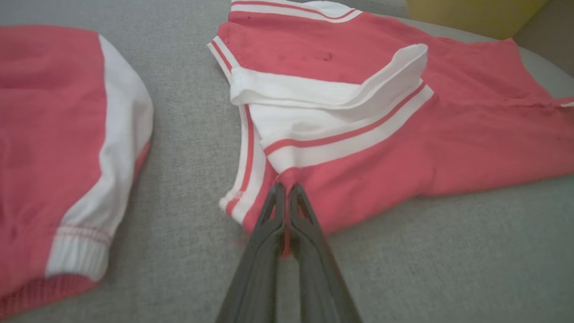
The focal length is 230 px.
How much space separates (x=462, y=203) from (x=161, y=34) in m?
0.27

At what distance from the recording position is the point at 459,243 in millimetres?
144

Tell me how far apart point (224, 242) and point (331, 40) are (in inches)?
8.11

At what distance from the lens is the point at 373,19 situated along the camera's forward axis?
0.822 feet

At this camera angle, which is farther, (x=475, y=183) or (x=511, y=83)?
(x=511, y=83)

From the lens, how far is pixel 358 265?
124 millimetres

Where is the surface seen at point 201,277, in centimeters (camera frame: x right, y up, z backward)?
(-4.0, -5.5, -10.6)

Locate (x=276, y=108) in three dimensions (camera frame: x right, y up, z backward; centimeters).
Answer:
(-0.7, 3.3, -13.8)

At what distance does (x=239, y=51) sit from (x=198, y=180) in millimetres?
116

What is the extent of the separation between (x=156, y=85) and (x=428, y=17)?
2.149 feet

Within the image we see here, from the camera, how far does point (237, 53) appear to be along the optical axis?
18.0cm

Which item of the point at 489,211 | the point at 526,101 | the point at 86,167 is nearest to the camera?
the point at 86,167

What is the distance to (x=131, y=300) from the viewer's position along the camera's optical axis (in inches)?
3.81

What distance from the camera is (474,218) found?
6.11 inches

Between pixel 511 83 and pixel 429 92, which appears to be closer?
pixel 429 92

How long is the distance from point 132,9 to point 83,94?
0.15 meters

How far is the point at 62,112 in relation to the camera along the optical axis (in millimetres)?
110

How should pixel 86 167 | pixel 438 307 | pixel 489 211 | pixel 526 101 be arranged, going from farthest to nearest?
pixel 526 101, pixel 489 211, pixel 438 307, pixel 86 167

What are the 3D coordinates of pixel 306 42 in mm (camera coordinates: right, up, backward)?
(18, 112, -210)

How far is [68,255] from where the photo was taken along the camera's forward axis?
0.08 metres

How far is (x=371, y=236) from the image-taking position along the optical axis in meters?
0.13

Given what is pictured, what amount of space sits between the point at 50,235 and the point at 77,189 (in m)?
0.02

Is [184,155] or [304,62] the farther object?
[304,62]
